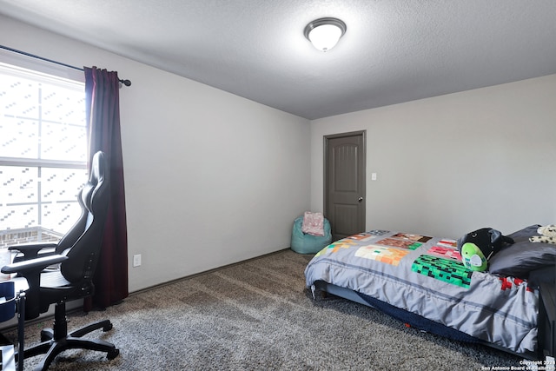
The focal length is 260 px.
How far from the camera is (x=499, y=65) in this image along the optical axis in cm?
270

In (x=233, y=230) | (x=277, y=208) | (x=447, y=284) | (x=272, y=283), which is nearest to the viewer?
(x=447, y=284)

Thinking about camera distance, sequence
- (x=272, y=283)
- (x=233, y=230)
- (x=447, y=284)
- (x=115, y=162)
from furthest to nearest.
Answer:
(x=233, y=230) > (x=272, y=283) > (x=115, y=162) > (x=447, y=284)

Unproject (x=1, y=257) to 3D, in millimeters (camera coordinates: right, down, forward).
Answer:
(-2133, 556, 1986)

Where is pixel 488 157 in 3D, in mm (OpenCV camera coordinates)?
(2706, -357, 3311)

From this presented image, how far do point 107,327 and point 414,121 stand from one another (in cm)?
439

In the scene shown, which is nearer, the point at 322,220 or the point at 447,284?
the point at 447,284

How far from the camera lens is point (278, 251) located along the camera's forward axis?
4371mm

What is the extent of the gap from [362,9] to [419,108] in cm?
246

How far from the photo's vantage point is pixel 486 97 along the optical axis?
3.31m

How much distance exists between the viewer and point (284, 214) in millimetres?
4504

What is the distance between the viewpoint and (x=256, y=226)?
13.2 feet

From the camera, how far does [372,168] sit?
4.30 m

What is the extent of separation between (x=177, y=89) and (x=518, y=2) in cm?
309

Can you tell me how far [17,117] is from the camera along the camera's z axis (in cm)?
210

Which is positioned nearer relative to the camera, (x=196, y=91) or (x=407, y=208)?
(x=196, y=91)

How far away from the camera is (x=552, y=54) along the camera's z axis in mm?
2473

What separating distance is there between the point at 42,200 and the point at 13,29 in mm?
1370

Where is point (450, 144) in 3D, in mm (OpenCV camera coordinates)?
(2397, -568, 3582)

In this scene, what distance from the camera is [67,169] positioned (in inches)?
93.7

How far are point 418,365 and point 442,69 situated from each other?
9.33 ft

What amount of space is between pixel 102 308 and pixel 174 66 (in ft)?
8.16

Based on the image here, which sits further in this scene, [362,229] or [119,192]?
[362,229]
